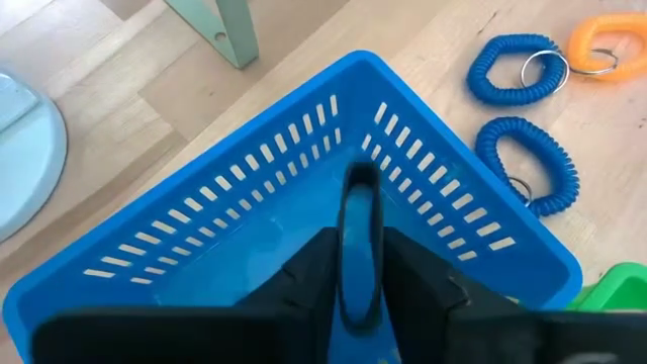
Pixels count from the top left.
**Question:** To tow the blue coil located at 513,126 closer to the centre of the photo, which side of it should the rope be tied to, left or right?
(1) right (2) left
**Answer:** 2

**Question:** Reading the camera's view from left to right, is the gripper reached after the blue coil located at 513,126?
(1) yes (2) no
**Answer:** 2

